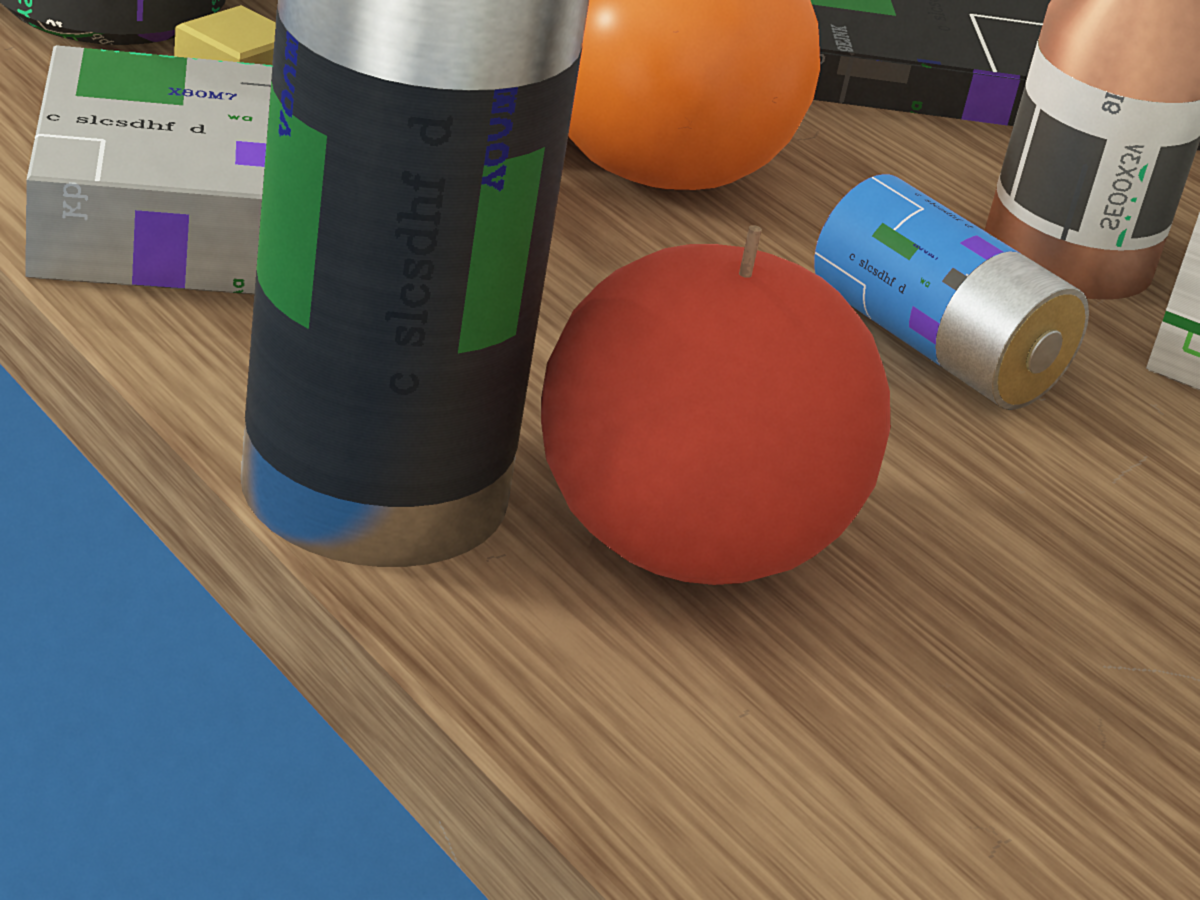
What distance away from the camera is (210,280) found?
51.8 cm

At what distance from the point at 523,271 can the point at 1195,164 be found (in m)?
0.319

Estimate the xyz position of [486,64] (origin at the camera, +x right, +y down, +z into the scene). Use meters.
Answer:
(-0.020, -0.067, 0.385)

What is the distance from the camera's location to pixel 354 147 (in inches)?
15.51

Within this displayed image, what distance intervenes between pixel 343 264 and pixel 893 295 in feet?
0.568

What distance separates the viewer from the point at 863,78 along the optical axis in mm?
660

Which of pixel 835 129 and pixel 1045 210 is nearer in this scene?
pixel 1045 210

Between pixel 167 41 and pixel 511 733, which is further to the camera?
pixel 167 41

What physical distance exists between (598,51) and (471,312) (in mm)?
166

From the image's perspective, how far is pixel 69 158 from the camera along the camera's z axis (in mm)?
507

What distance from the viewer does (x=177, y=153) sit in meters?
0.517

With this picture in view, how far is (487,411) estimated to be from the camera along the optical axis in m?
0.433

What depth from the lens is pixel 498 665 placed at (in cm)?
42.4

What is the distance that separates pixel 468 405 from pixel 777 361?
0.060 meters

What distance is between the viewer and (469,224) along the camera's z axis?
403mm

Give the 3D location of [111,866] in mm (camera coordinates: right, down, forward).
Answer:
(-310, 264, 1410)

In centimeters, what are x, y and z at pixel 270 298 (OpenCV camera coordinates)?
(-6.3, -2.9, 42.4)

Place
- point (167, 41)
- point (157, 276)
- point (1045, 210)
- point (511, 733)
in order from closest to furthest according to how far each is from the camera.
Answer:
point (511, 733), point (157, 276), point (1045, 210), point (167, 41)

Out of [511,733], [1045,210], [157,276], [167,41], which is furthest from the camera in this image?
[167,41]

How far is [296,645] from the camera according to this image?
447mm

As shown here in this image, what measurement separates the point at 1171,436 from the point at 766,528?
153 millimetres

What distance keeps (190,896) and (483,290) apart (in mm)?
1061
